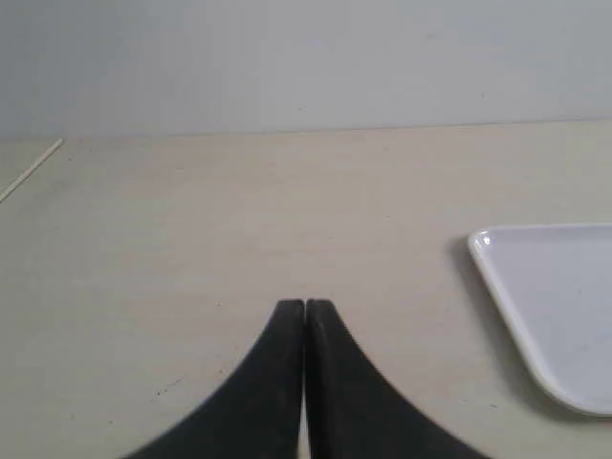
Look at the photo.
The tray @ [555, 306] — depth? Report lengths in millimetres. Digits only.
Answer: 364
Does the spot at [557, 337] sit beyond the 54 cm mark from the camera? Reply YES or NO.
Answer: NO.
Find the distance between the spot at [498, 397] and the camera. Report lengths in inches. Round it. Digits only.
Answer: 12
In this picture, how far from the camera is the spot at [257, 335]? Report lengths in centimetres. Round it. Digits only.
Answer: 36
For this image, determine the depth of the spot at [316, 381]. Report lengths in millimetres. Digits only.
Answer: 86
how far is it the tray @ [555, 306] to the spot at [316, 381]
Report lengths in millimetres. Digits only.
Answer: 340
